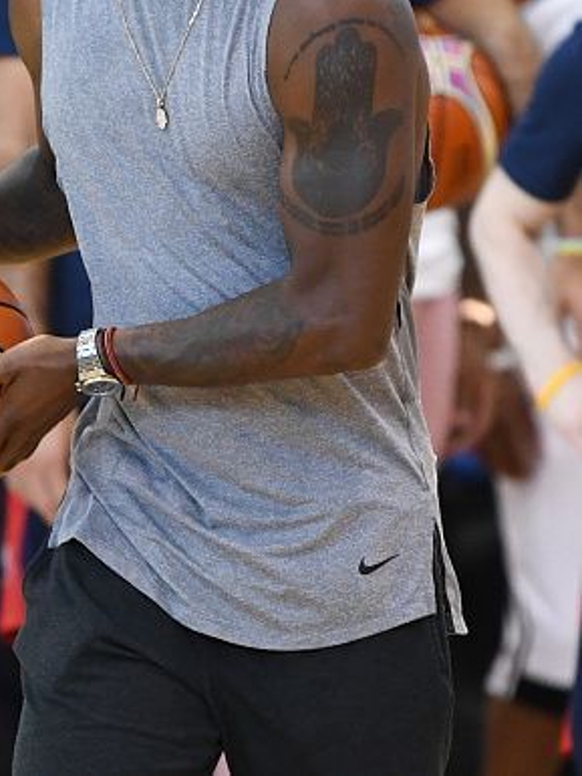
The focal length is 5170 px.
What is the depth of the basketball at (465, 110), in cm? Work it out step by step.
Endpoints: (452, 36), (459, 208)
Physical span ≈ 34.4 cm
Span in the image = √((459 - 452)² + (208 - 36)²) = 172 px
Distance from the camera = focal length · physical span / span in the image = 5170 · 34.4 / 172 = 1034.0 cm
